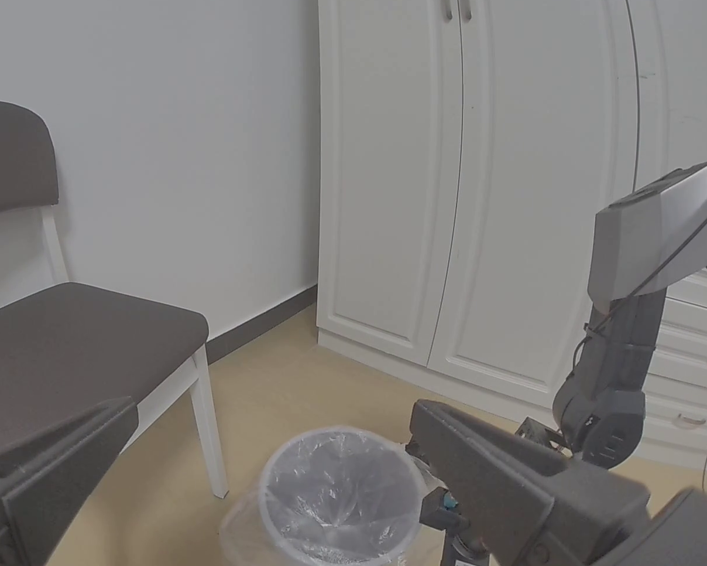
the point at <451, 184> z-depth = 28.4 inches.
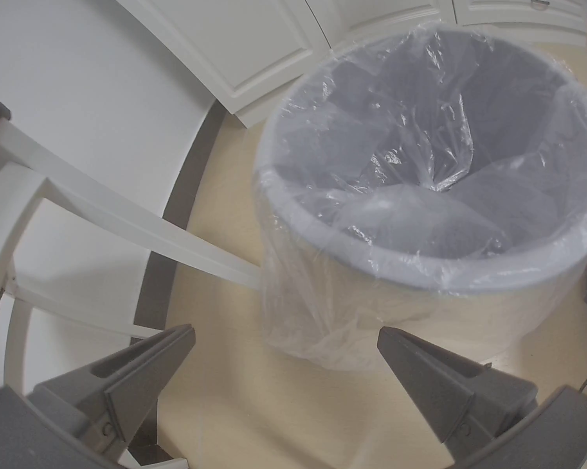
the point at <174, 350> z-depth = 2.8 inches.
